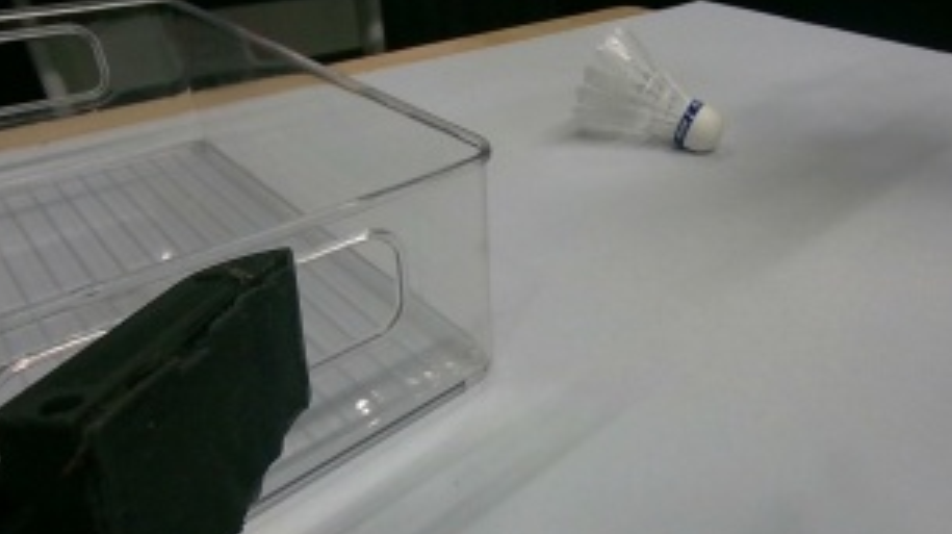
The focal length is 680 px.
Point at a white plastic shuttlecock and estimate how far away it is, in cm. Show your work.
Pixel: (632, 104)
Edges: (591, 67), (682, 148)
Span in the image = sqrt((682 - 591)**2 + (148 - 67)**2) = 122 px
True span ~ 6.7 cm
Depth = focal length * true span / span in the image = 680 * 6.7 / 122 = 37.3 cm
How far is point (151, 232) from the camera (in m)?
0.290
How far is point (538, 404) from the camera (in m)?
0.211
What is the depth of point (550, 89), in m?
0.469
